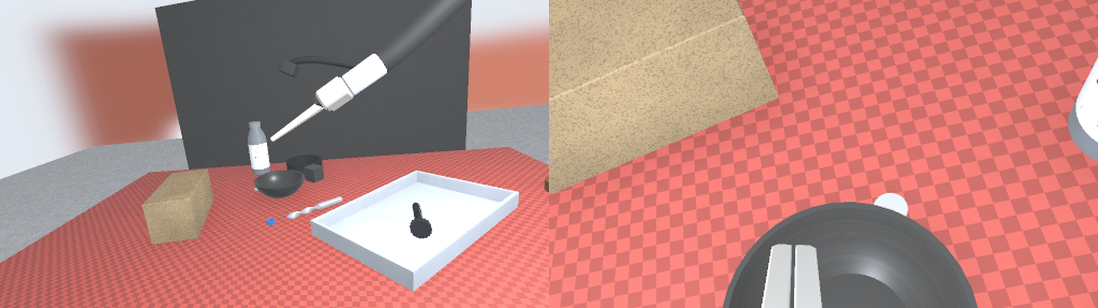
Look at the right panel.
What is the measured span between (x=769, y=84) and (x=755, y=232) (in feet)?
0.30

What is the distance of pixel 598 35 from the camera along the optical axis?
258 mm

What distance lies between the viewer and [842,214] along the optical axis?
0.765 ft

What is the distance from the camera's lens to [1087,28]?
0.30 meters

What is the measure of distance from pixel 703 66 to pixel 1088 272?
219mm

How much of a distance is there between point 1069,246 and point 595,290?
254 millimetres

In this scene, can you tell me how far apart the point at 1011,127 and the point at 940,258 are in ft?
0.33

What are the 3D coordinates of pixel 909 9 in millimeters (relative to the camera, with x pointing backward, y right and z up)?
(-328, 58, 97)

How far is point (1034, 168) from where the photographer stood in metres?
0.26

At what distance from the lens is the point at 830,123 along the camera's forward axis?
29.6cm

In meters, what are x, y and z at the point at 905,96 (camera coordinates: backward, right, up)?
(-0.296, 0.049, 0.035)

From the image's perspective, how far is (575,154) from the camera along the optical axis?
28.2 cm

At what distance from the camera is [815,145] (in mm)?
290

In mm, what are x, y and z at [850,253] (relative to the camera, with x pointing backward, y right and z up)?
(-244, 13, -51)

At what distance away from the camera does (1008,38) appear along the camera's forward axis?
0.30 metres

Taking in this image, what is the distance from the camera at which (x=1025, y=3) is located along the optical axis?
1.030 feet
